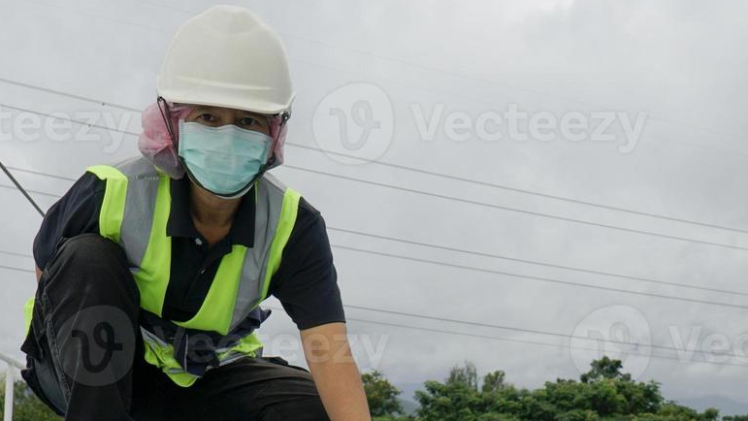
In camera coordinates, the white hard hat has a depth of 1.8 meters.
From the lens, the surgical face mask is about 1.8 meters away.
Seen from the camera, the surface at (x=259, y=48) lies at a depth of 1.8 meters.
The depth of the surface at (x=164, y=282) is 1.9 meters.
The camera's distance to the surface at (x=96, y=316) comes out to 1.8 meters.
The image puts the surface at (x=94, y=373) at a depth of 1.8 meters.
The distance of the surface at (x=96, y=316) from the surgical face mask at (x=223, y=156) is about 0.3 meters.
